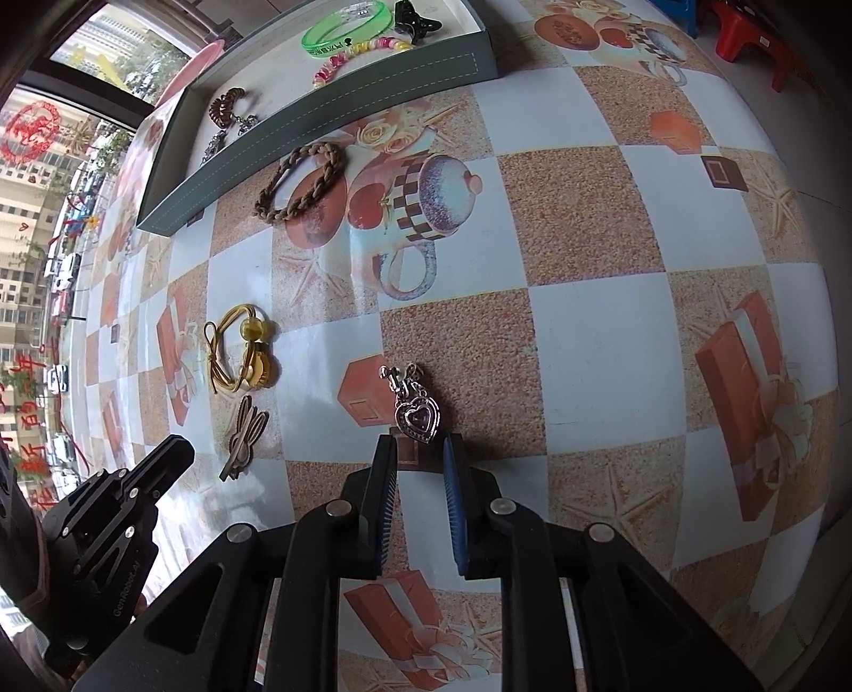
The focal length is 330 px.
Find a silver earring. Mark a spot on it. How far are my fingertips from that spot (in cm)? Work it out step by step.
Where the fingertips would meet: at (420, 453), depth ~ 12.9 cm
Silver earring: at (418, 414), depth ~ 13.3 cm
Forward = object depth - fingertip depth = 13.3 - 12.9 = 0.4 cm
Right of the fingertips ~ -0.1 cm
Down from the fingertips ~ -1.6 cm
Distance = sqrt(forward**2 + right**2 + down**2) = sqrt(0.4**2 + (-0.1)**2 + (-1.6)**2) = 1.7 cm
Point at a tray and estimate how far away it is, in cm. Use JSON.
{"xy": [175, 164], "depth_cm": 21.1}
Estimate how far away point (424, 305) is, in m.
0.14
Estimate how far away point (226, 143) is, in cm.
19.1
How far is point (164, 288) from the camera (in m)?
0.21
